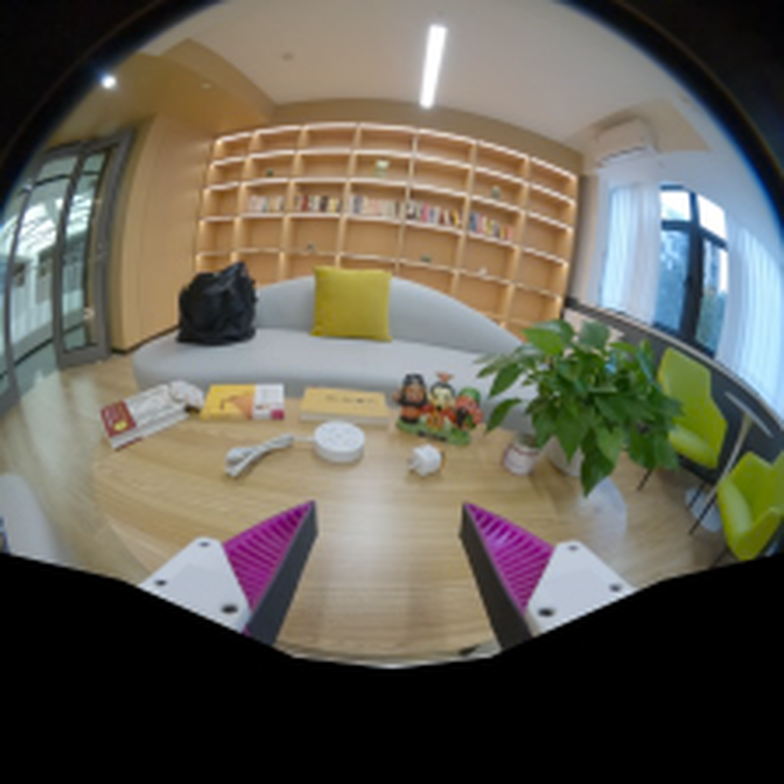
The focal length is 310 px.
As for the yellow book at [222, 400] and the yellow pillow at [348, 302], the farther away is the yellow pillow.
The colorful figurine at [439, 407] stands 11.6 centimetres high.
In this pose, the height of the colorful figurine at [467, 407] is 10.3 centimetres.
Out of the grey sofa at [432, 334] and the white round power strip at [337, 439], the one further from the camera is the grey sofa.
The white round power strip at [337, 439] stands 2.9 centimetres high.
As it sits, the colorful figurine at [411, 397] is 11.3 centimetres tall.
